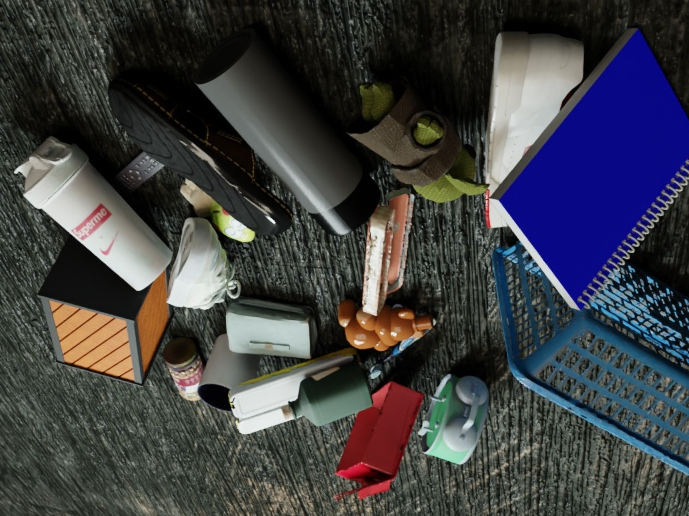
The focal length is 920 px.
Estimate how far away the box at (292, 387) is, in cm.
140.4
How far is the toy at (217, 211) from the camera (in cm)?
116.7
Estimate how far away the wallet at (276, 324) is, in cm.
135.8
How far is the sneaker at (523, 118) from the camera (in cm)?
92.7
